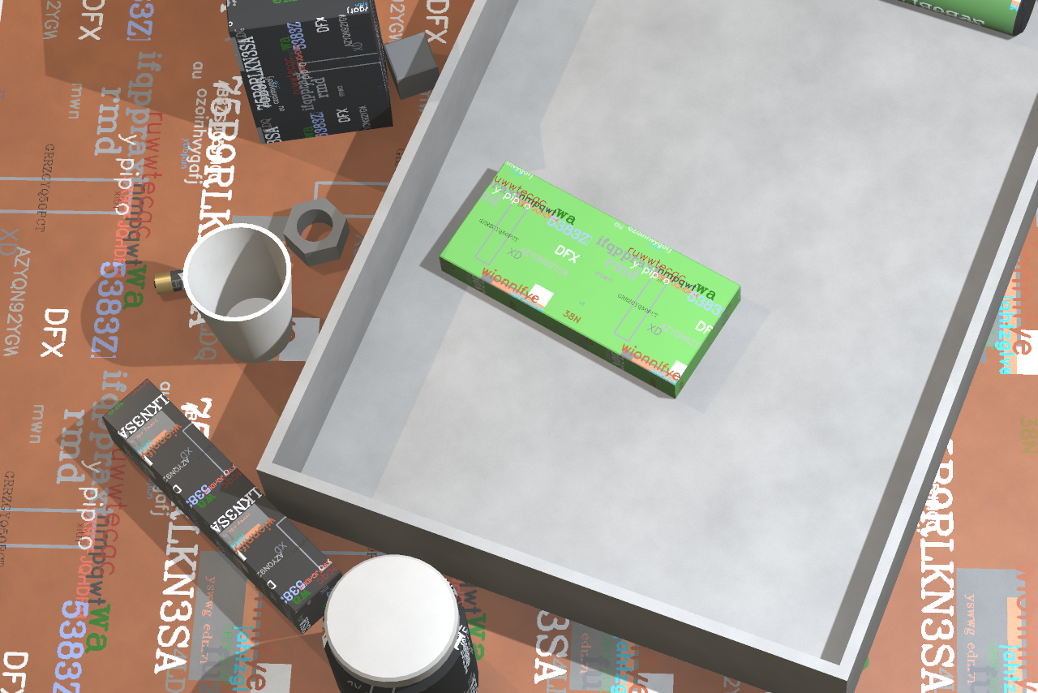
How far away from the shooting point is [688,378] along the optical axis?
216.9 centimetres

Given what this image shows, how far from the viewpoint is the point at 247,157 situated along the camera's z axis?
2265 millimetres

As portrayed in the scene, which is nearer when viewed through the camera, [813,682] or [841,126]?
[813,682]

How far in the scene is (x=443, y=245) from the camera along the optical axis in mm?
2223

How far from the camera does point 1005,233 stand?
2.120m

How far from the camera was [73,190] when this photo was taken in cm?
226.3

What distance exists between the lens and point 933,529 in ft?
6.948

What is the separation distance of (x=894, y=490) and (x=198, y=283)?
18.81 inches

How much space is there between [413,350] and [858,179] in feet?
1.068

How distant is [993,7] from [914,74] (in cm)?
7.3

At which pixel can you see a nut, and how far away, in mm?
(312, 216), 2230 mm

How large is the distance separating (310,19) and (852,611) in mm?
521

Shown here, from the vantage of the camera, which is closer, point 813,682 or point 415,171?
point 813,682

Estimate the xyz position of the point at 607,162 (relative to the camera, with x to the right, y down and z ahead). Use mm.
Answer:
(61, -126, 2241)

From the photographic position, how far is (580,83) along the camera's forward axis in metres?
2.269

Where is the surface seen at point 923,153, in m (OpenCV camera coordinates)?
(0.277, -0.132, 2.228)

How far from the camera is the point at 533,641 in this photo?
6.901 feet
